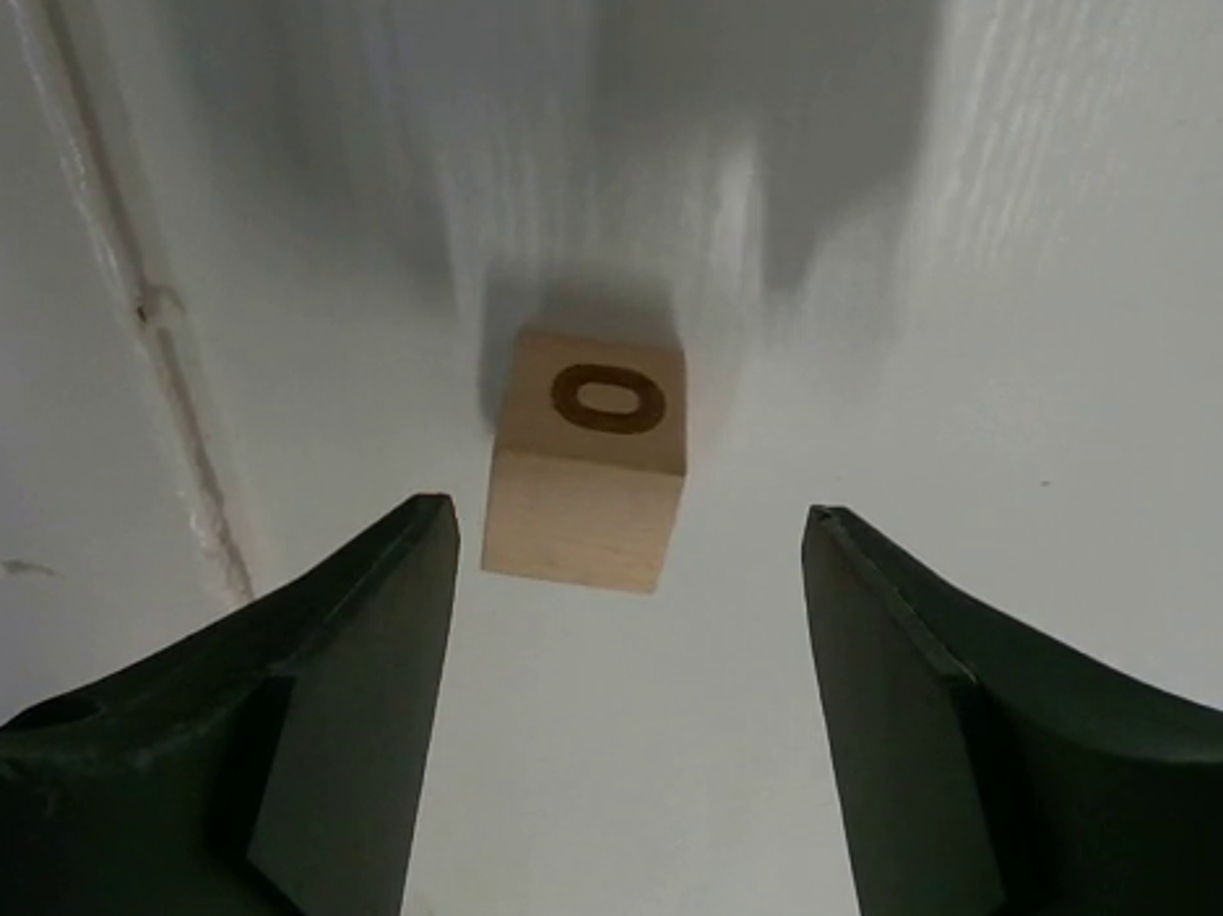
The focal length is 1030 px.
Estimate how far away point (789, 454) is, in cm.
19.0
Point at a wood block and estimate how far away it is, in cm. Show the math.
Location: (589, 441)
Edge pixels: (572, 581), (607, 344)
Apparent size = sqrt((607 - 572)**2 + (581 - 344)**2) = 240 px
Actual size ~ 4.0 cm
Distance = focal length * actual size / apparent size = 1030 * 4.0 / 240 = 17.2 cm
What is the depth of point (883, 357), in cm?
17.6
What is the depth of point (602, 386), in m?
0.17
